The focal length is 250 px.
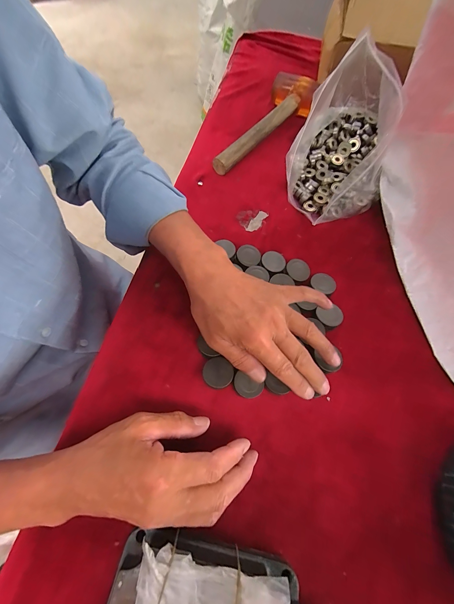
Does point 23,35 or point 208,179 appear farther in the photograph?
point 208,179

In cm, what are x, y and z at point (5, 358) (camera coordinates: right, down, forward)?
(-22.0, 5.6, 25.3)

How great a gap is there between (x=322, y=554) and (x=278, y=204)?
1.375 ft

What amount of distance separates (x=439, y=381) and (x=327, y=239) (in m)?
0.225

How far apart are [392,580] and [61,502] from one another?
0.286 metres

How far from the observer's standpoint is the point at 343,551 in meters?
0.226

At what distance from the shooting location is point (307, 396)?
26.0cm

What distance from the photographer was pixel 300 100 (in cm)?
47.8

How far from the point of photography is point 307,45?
0.652 m

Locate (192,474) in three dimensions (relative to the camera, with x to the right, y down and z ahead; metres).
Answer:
(-0.026, 0.131, 0.192)

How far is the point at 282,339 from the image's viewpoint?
24.4 centimetres

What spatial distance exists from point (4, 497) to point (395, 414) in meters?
0.369

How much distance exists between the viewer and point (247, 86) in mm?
570

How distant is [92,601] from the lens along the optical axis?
0.205 meters

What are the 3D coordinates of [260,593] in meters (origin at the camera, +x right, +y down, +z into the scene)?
(0.024, 0.207, 0.180)

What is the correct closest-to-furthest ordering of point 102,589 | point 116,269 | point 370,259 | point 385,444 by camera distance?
point 102,589 < point 385,444 < point 370,259 < point 116,269

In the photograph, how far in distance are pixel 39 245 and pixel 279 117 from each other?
1.437ft

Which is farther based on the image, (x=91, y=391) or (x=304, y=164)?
(x=304, y=164)

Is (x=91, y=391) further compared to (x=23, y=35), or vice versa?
(x=91, y=391)

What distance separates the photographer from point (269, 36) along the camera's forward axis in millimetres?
637

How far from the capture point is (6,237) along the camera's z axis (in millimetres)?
220

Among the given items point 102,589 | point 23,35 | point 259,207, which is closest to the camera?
point 23,35

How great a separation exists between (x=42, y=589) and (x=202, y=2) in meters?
2.385
